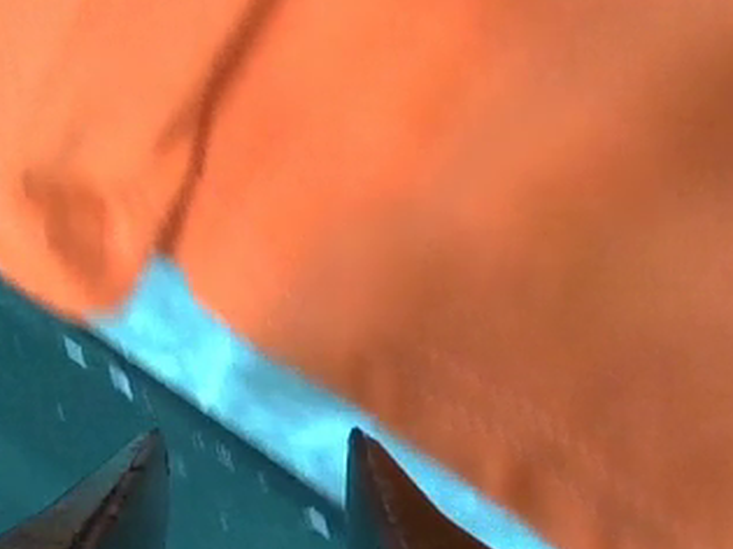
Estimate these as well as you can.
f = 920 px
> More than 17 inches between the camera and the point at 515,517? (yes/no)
No.
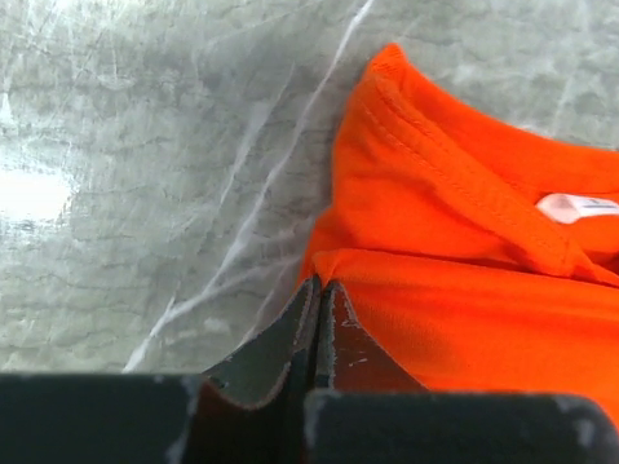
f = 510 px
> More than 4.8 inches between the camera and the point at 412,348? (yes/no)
Yes.
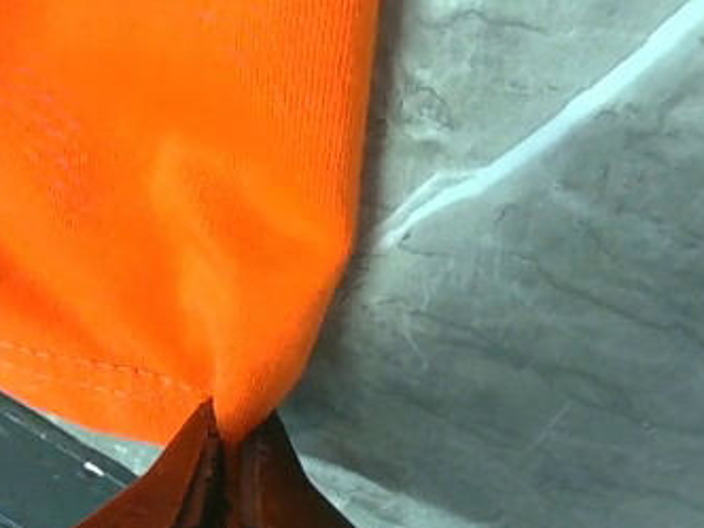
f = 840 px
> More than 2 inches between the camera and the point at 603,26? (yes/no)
Yes.
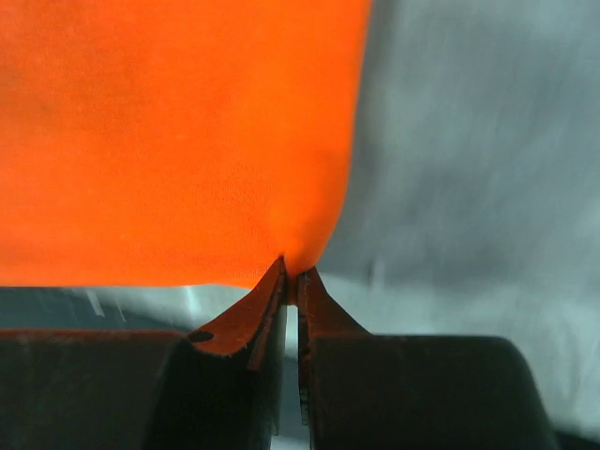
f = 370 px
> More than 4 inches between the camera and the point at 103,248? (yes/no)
Yes.
